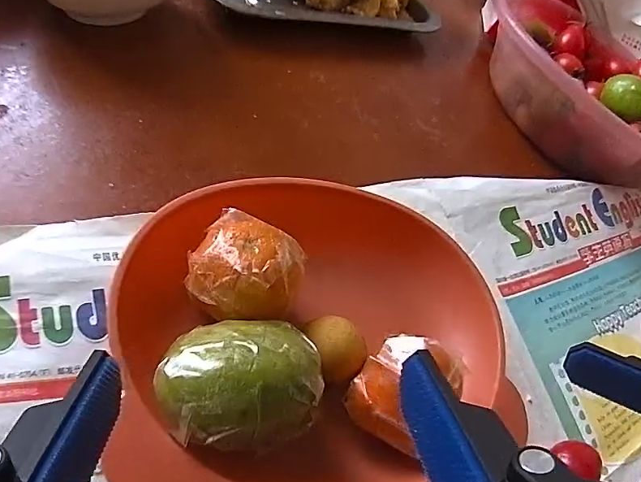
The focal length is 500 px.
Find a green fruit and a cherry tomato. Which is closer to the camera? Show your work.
Green fruit: pixel (233, 384), depth ≈ 13.7 cm
Cherry tomato: pixel (580, 458), depth ≈ 16.8 cm
Comparison: 13.7 < 16.8
Closer: green fruit
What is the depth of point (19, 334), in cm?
16.8
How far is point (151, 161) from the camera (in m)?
0.239
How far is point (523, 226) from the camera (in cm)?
26.8
